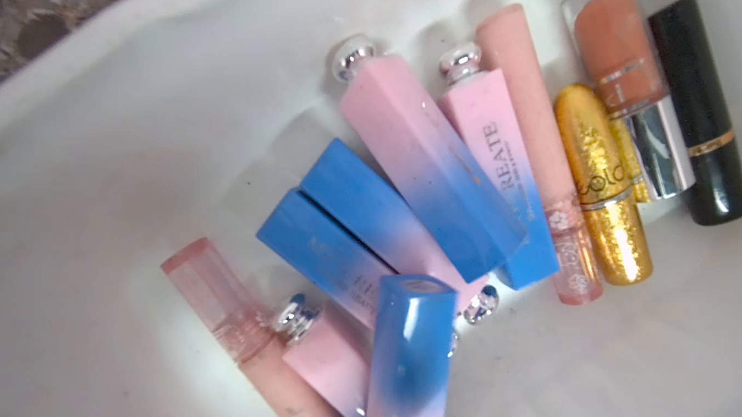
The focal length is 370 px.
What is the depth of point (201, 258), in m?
0.127
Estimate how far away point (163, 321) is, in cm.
13.5
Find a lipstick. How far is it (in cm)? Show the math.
Pixel: (716, 200)
Endpoints: (676, 1), (721, 223)
Span in pixels = sqrt((721 - 676)^2 + (223 - 1)^2) = 227 px
Real span: about 7.9 cm
Distance = focal length * real span / span in pixels = 370 * 7.9 / 227 = 12.9 cm
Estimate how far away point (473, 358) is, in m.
0.156
